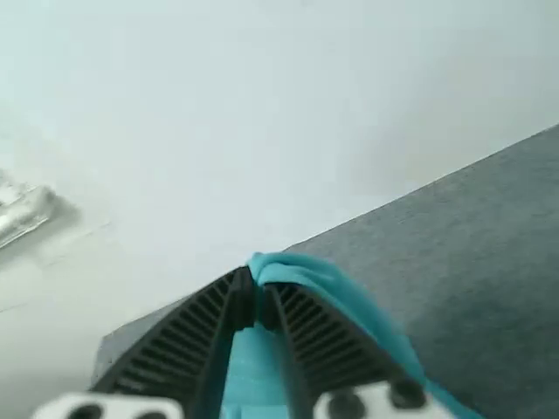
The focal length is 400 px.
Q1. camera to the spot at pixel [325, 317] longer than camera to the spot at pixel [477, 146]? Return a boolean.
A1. false

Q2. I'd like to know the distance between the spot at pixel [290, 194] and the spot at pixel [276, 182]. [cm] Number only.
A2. 3.0

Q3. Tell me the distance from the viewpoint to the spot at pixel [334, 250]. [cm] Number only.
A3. 47.2

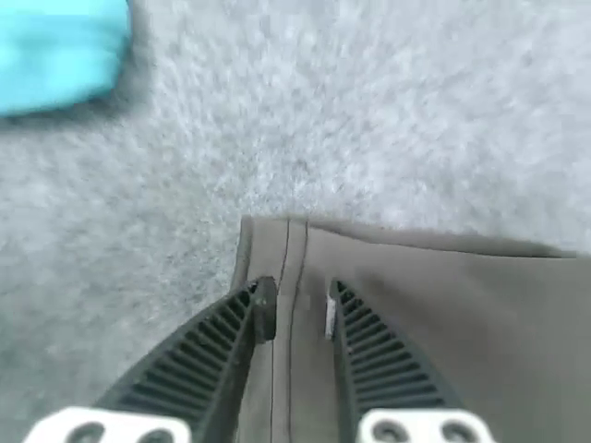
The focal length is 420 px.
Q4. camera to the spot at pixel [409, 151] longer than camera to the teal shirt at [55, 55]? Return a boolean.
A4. true

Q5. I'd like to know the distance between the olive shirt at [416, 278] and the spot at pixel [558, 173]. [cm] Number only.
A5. 9.5

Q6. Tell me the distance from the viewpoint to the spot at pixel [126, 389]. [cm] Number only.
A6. 8.2

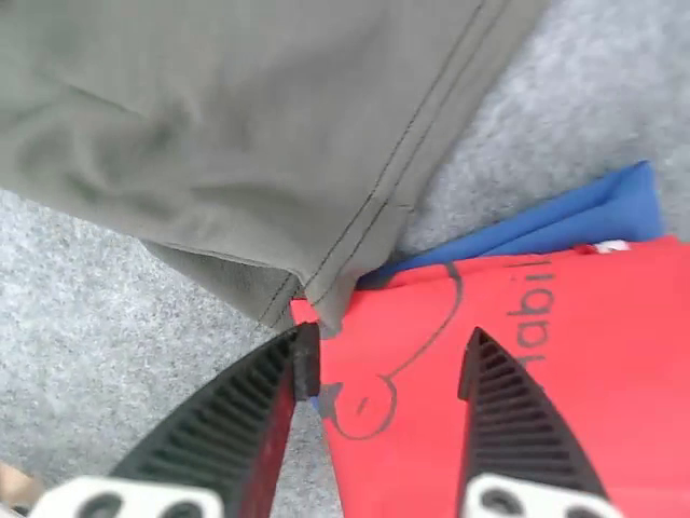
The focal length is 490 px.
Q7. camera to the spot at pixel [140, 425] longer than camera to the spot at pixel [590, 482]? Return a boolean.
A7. true

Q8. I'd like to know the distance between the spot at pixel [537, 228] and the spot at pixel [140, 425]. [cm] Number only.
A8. 20.8

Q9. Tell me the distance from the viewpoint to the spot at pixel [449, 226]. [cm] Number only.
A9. 22.0

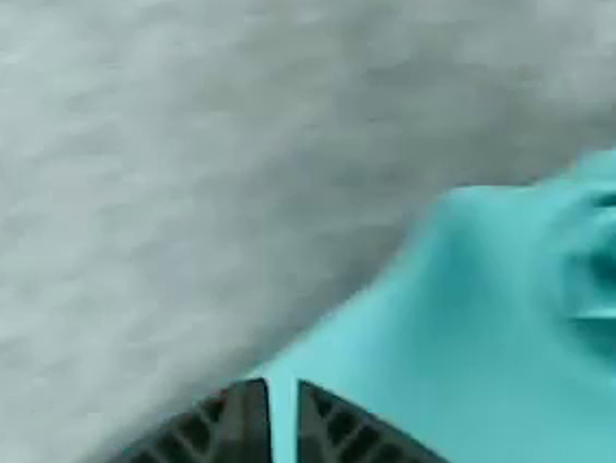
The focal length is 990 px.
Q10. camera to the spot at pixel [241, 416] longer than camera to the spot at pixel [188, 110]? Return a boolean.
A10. false

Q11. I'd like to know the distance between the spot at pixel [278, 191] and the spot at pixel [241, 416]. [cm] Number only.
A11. 7.5

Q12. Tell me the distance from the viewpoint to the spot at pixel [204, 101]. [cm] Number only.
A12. 19.1

